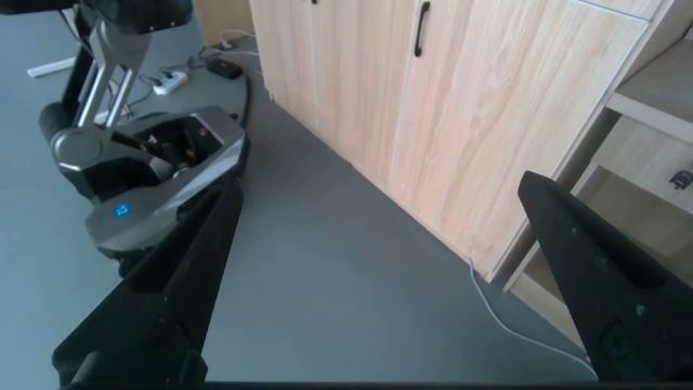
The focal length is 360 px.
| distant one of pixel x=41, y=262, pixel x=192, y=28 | pixel x=192, y=28 |
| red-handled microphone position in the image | red-handled microphone not visible |
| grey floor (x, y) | x=357, y=260 |
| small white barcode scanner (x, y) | not in frame |
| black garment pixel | not in frame |
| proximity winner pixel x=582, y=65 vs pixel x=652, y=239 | pixel x=582, y=65 |
